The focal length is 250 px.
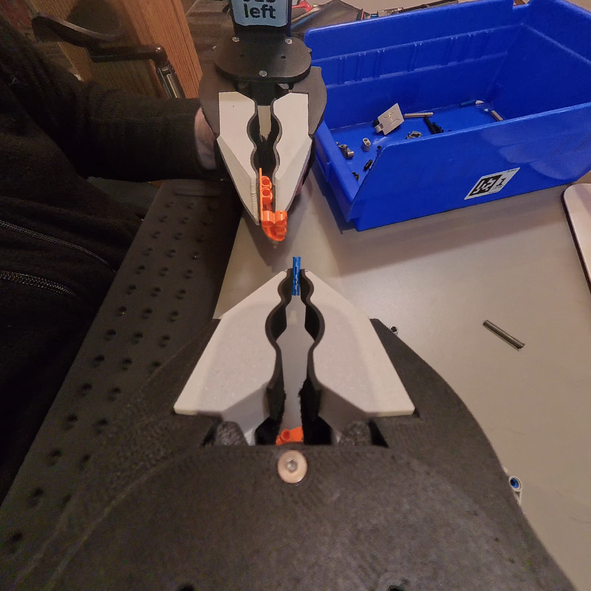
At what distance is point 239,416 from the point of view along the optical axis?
0.065 m

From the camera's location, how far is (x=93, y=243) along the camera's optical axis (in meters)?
0.228

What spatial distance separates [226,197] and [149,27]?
0.382 m

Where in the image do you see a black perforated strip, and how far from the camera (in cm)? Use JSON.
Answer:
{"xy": [143, 304], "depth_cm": 21.8}

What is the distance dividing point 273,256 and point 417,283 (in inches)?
5.69

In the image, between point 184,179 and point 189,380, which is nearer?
point 189,380

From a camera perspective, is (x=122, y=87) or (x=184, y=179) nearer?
(x=184, y=179)

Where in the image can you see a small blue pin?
[297,272]

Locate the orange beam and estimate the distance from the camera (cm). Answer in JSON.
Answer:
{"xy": [272, 221], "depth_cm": 14.6}

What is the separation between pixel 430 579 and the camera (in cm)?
3.7

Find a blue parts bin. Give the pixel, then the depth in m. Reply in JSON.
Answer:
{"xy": [415, 192], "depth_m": 0.228}

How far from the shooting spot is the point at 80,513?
46mm

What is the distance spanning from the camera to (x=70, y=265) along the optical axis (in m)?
0.201

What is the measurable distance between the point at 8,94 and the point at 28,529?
0.321 meters

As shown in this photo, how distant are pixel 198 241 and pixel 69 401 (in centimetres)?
16.4

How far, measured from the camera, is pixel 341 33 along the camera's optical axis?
10.63 inches

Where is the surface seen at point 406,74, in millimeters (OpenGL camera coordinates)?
(142, 281, -315)

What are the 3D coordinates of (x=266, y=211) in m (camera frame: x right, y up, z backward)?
(-0.017, 0.049, -0.145)

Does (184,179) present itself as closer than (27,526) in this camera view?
No

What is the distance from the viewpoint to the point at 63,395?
0.185 metres

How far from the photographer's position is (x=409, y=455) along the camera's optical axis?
5.5 centimetres
